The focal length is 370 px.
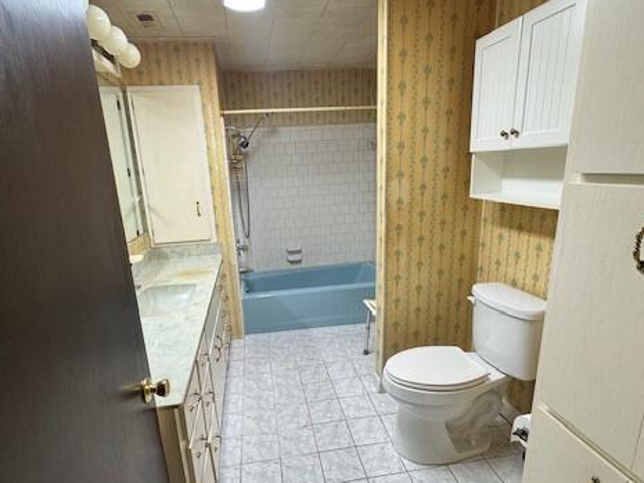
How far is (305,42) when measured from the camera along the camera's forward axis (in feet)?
9.56

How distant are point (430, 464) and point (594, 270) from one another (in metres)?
1.39

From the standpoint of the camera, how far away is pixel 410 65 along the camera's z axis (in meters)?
2.06

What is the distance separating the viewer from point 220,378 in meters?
2.20

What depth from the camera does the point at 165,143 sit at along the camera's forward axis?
2.66 metres

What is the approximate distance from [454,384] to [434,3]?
1.92 metres

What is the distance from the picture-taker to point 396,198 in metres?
2.21

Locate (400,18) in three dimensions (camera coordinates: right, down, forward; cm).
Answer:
(40, -114, 199)

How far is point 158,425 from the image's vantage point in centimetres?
106

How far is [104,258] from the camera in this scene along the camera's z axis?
726 mm

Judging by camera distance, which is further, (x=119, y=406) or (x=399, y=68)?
(x=399, y=68)

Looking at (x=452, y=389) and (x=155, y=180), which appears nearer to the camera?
(x=452, y=389)

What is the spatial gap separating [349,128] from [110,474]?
379cm

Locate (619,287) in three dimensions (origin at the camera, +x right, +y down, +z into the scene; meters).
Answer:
(0.71, 0.11, 0.94)

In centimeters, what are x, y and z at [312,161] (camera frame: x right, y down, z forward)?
(-12, -85, 400)

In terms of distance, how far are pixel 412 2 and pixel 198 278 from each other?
77.2 inches

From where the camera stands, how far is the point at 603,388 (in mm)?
985

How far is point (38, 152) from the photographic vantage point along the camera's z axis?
0.53 metres

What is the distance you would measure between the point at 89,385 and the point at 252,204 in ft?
11.2

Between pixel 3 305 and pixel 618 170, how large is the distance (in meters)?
1.21

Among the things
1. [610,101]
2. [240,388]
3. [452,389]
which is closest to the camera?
[610,101]

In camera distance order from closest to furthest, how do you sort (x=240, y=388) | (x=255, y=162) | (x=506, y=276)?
(x=506, y=276)
(x=240, y=388)
(x=255, y=162)
